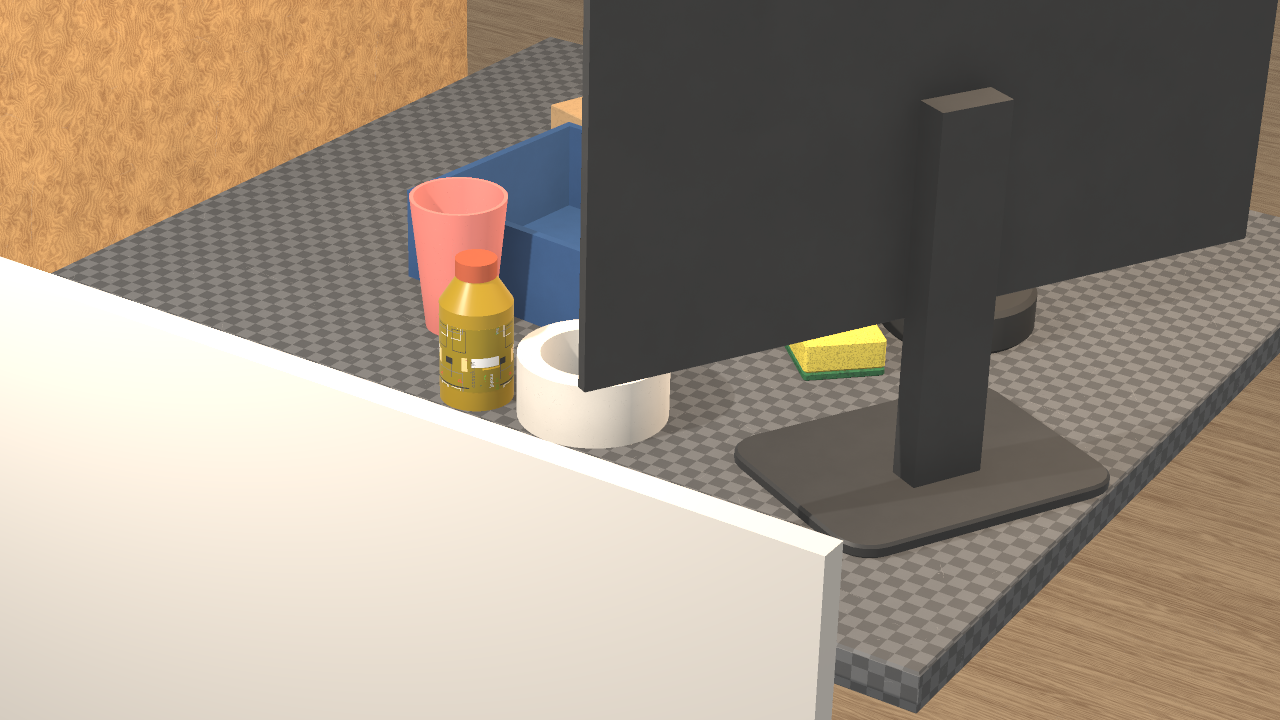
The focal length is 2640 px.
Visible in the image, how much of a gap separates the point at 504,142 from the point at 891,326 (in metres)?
0.491

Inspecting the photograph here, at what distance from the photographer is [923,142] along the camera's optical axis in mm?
1687

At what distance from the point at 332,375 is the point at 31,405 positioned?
0.261m

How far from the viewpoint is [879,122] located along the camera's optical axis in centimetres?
167.3

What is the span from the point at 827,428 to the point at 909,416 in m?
0.101

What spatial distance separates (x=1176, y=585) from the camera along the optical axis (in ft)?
10.424

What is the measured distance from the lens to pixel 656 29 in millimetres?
1561

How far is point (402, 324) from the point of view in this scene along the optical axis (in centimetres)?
201.2

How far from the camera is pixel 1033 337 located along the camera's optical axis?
2.017m

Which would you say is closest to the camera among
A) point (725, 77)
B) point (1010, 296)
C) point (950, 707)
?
point (725, 77)

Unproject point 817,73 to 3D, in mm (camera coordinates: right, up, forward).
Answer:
(110, 177, 1633)

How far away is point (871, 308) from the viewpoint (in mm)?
1733

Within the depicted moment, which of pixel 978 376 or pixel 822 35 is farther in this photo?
pixel 978 376

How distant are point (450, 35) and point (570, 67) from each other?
0.182m

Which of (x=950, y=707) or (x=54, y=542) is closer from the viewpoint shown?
(x=54, y=542)

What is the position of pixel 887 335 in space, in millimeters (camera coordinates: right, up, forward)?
(189, 19, 2015)

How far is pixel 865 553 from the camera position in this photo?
1714mm
